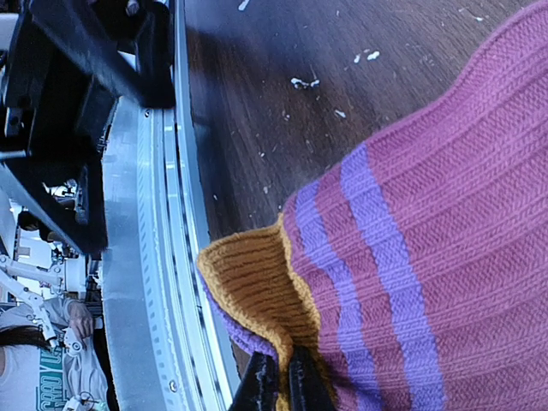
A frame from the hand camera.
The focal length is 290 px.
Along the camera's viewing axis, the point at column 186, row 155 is 8 in out.
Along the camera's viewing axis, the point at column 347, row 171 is 3 in out.
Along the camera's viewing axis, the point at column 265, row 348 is 3 in out.
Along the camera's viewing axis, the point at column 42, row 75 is 4 in out.
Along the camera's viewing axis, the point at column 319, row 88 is 4 in out.
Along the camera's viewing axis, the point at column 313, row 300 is 3 in out.
